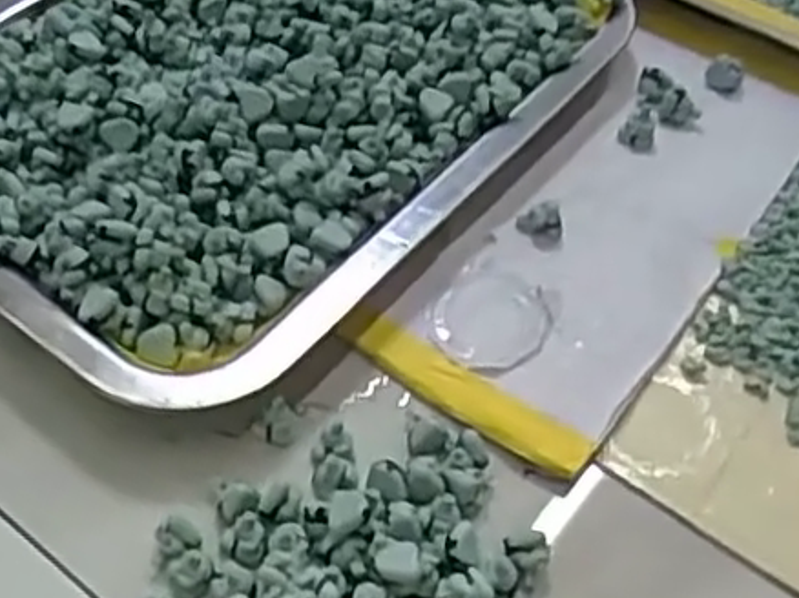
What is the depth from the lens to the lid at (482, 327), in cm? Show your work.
Edges: (427, 321), (553, 321)
Real size across the line of sight ≈ 4.0 cm
Size in pixels = 553 - 427 = 126 px
Focal length ≈ 1130 px
Depth = focal length · real size / size in pixels = 1130 · 4.0 / 126 = 35.9 cm
